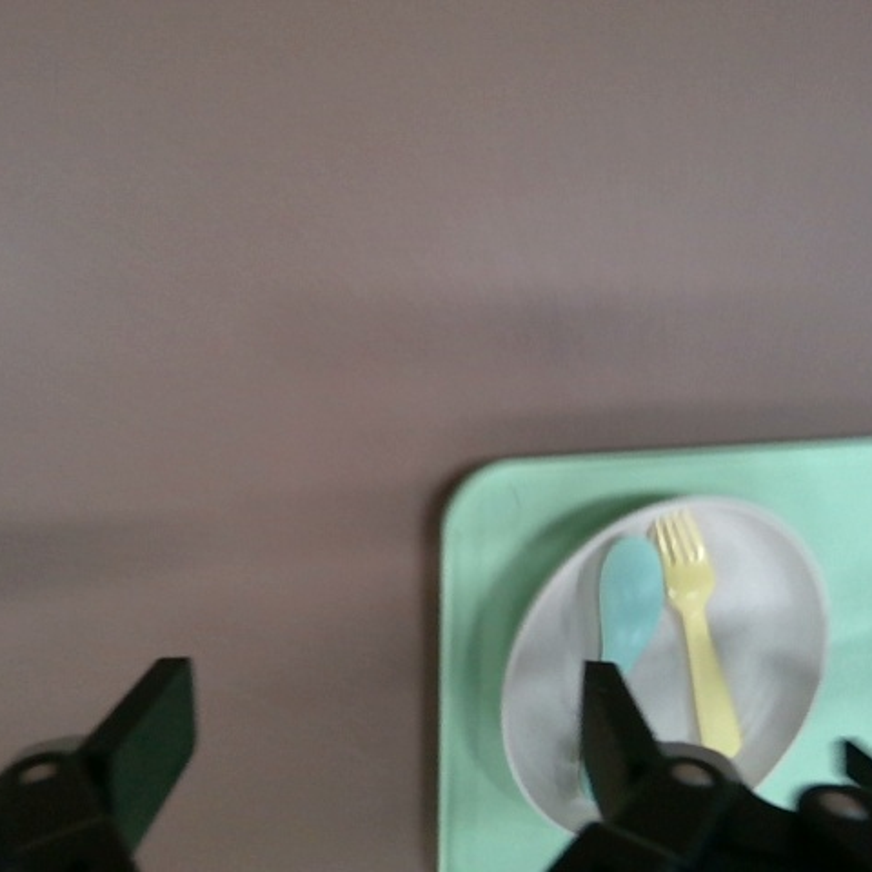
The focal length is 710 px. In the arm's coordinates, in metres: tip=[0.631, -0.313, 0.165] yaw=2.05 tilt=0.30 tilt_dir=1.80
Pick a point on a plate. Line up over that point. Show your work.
Plate: pixel (765, 607)
Going straight down, the gripper lands at: (302, 523)
Error right in the picture: about 0.262 m
Error up in the picture: about -0.077 m
Picture right, in the arm's axes = (cos(yaw), sin(yaw)) = (cos(2.05), sin(2.05)) = (-0.461, 0.887)
Picture up, in the arm's axes = (-sin(yaw), cos(yaw)) = (-0.887, -0.461)
Move = error right * picture right + error up * picture up = 0.262 * (-0.461, 0.887) + (-0.077) * (-0.887, -0.461) = (-0.052, 0.268) m
New position = tip + move = (0.631, -0.313) + (-0.052, 0.268) = (0.579, -0.045) m
Length of the move = sqrt((-0.052)^2 + 0.268^2) = 0.273 m
Lined up already (within 0.02 m)? 0.273 >= 0.02, so no
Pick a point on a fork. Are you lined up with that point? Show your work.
Fork: pixel (689, 576)
Going straight down, the gripper lands at: (302, 523)
Error right in the picture: about 0.207 m
Error up in the picture: about -0.049 m
Picture right, in the arm's axes = (cos(yaw), sin(yaw)) = (cos(2.05), sin(2.05)) = (-0.461, 0.887)
Picture up, in the arm's axes = (-sin(yaw), cos(yaw)) = (-0.887, -0.461)
Move = error right * picture right + error up * picture up = 0.207 * (-0.461, 0.887) + (-0.049) * (-0.887, -0.461) = (-0.052, 0.206) m
New position = tip + move = (0.631, -0.313) + (-0.052, 0.206) = (0.579, -0.107) m
Length of the move = sqrt((-0.052)^2 + 0.206^2) = 0.212 m
Lined up (within 0.02 m)? 0.212 >= 0.02, so no
